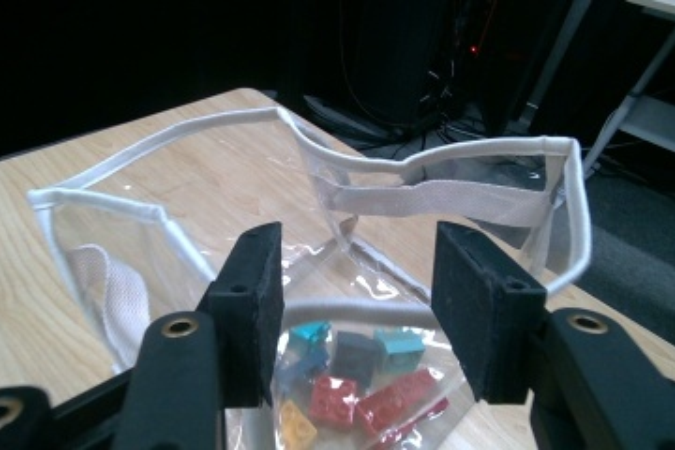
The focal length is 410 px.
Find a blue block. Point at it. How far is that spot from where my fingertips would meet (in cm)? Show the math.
Where the fingertips would meet: at (357, 256), depth: about 11.2 cm
Blue block: at (402, 345), depth: about 31.0 cm
Forward = object depth - fingertip depth = 31.0 - 11.2 = 19.8 cm
Right of the fingertips: about 5.0 cm
Down from the fingertips: about 8.3 cm
Straight-line distance = sqrt(forward^2 + right^2 + down^2) = sqrt(19.8^2 + 5.0^2 + 8.3^2) = 22.0 cm
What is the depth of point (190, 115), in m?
0.577
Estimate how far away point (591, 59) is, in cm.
170.8
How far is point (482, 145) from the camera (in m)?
0.228
